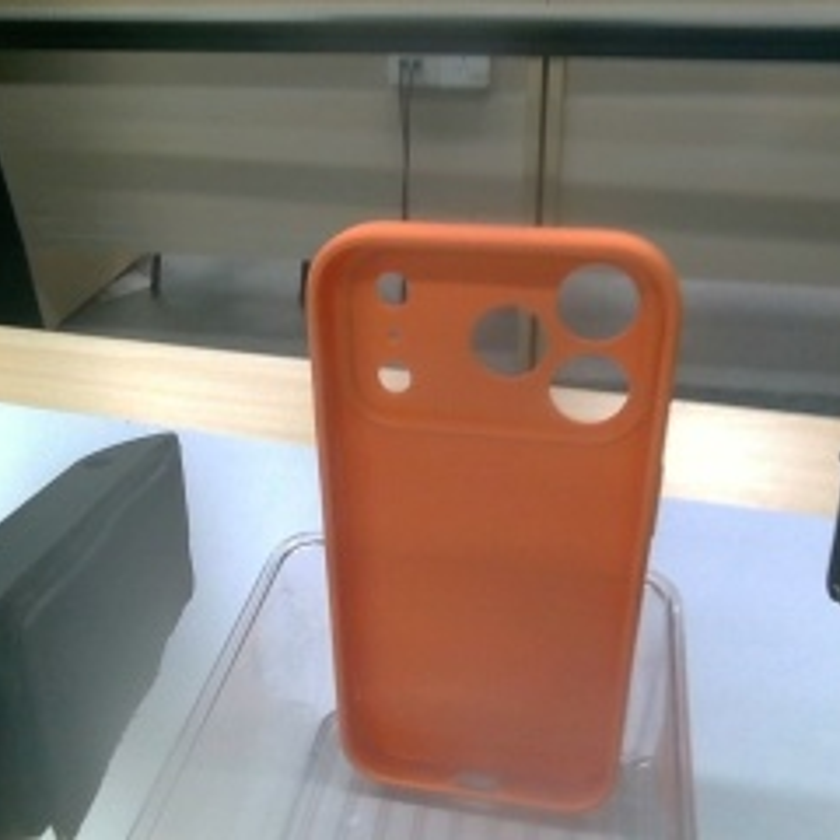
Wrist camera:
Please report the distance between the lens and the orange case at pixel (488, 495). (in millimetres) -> 174 millimetres
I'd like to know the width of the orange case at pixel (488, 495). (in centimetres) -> 7.4 centimetres
